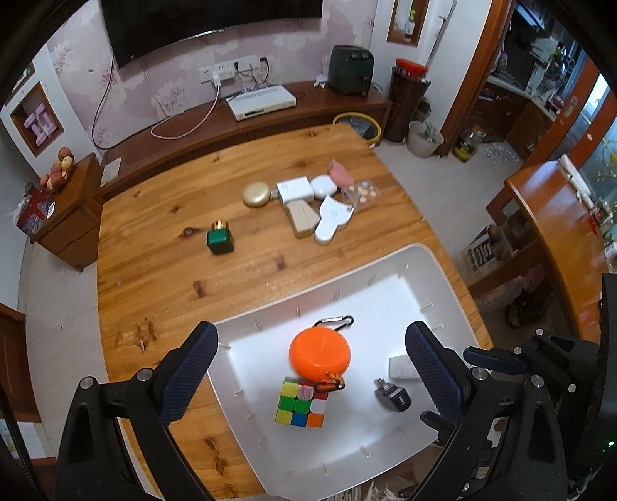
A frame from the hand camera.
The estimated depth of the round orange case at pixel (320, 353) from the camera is 26.1 cm.
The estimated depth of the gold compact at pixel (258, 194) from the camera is 39.8 cm.
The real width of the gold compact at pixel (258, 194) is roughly 5.2 cm.
